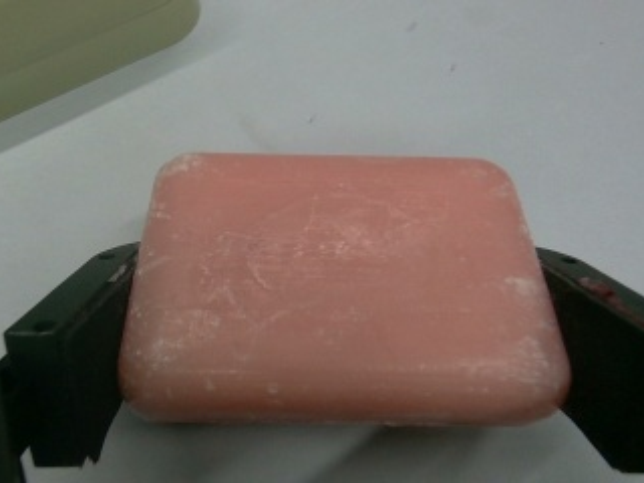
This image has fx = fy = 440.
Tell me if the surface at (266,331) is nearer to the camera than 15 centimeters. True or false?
true
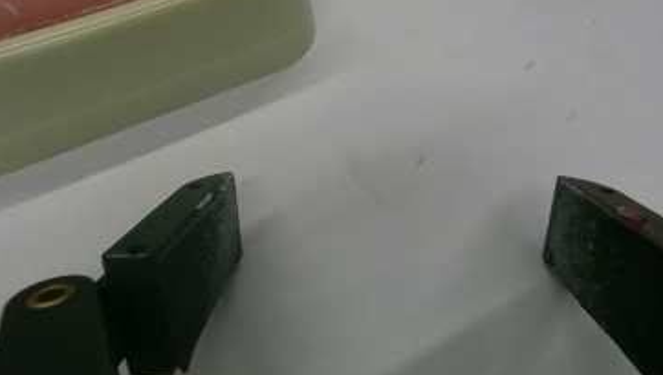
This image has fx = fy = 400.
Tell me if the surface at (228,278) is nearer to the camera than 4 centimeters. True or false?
false
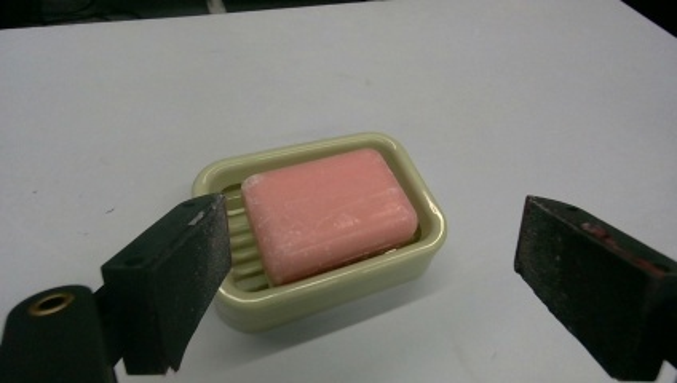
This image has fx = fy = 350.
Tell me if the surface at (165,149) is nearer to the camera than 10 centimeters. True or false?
false
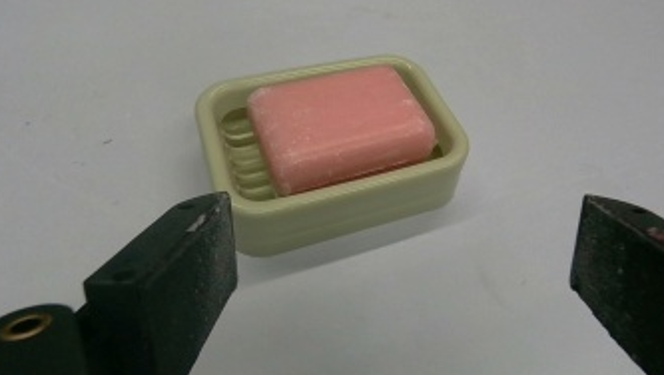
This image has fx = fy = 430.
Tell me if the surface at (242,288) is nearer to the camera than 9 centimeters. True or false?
false
